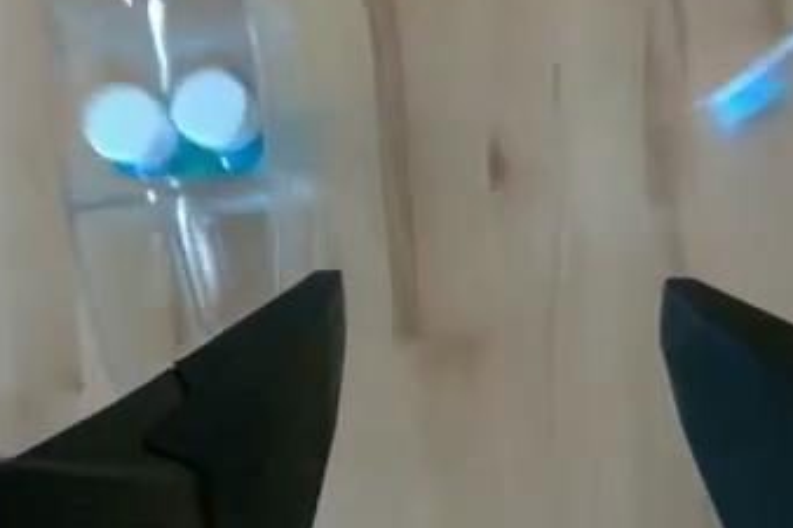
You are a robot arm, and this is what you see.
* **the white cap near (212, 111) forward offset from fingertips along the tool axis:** 16.2 cm
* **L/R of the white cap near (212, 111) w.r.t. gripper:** left
